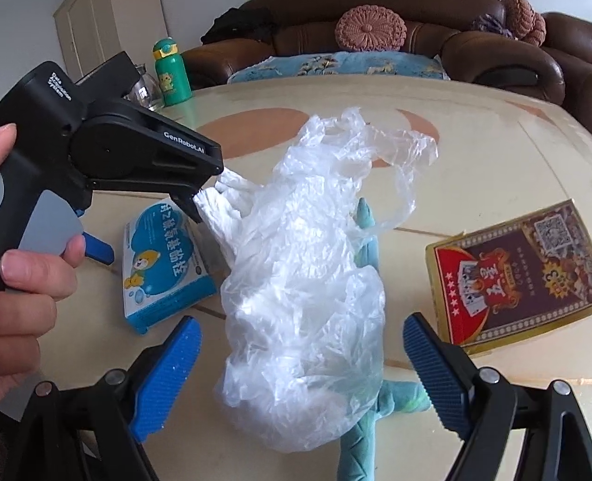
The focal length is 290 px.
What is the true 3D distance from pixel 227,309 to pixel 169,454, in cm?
8.8
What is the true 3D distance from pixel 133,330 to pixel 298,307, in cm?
13.0
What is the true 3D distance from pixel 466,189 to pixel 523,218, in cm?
12.1
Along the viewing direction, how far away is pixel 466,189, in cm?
21.9
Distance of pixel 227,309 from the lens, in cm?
11.2
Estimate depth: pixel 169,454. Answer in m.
0.104
